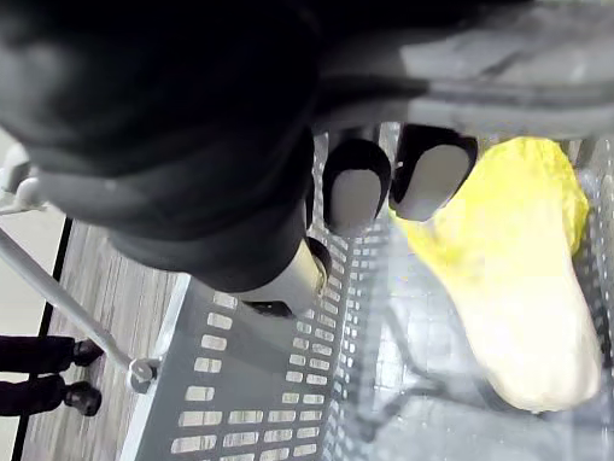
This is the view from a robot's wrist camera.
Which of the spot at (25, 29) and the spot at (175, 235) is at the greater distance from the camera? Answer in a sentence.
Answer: My answer is the spot at (175, 235).
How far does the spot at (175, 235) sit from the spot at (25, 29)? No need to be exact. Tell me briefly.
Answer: About 35 millimetres apart.
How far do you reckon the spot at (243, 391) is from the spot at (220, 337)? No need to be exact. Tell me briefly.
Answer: ~44 millimetres
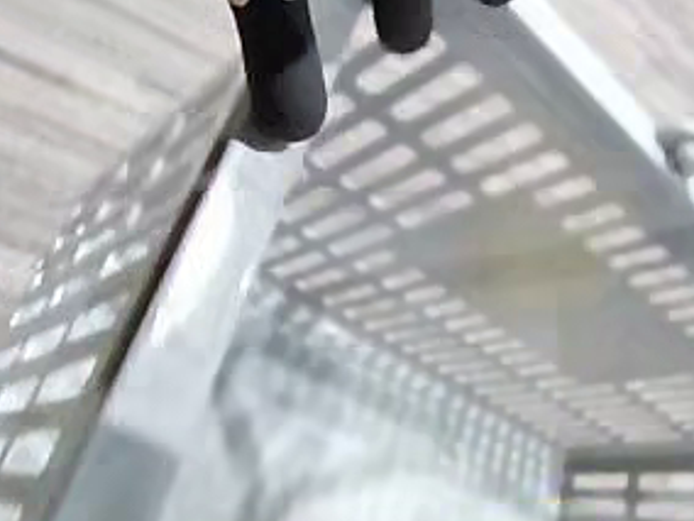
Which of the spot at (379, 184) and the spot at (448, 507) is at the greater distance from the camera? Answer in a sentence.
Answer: My answer is the spot at (448, 507).
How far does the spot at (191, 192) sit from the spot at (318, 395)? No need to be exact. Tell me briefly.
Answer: About 253 millimetres apart.
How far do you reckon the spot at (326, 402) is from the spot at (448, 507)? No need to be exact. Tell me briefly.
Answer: ~93 millimetres
